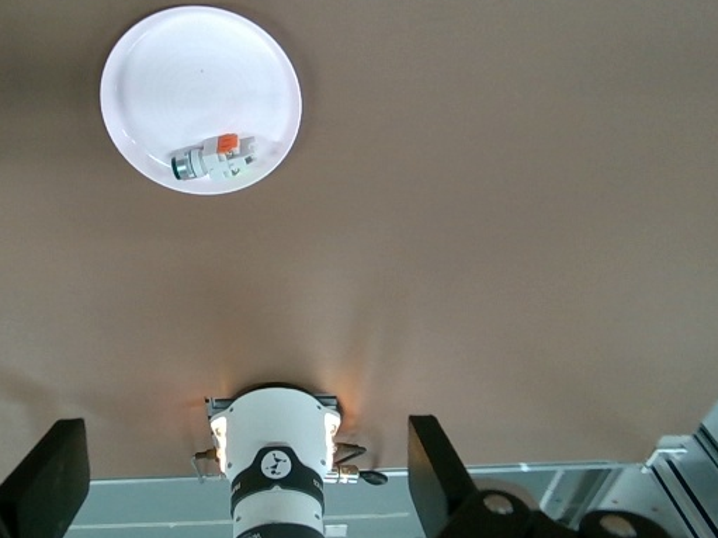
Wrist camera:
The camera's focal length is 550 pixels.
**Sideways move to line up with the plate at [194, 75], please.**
68 mm left

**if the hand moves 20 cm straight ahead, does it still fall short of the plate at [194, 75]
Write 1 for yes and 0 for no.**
1

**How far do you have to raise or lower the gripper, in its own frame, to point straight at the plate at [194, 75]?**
161 mm up

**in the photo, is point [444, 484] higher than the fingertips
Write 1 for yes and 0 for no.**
0

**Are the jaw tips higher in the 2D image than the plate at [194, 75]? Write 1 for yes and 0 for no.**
0

